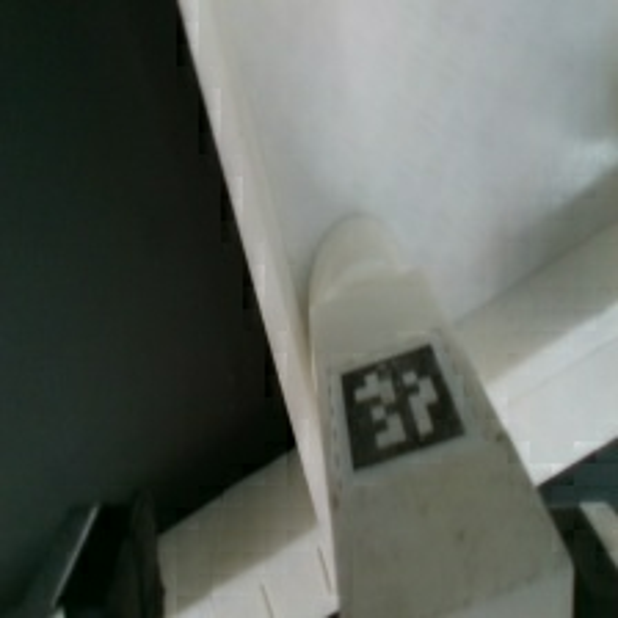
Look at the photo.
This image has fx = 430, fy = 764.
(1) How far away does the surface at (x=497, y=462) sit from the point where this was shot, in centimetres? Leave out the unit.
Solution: 7.3
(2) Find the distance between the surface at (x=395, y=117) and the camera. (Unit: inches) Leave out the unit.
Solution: 5.5
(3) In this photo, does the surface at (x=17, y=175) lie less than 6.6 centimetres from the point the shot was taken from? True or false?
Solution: False
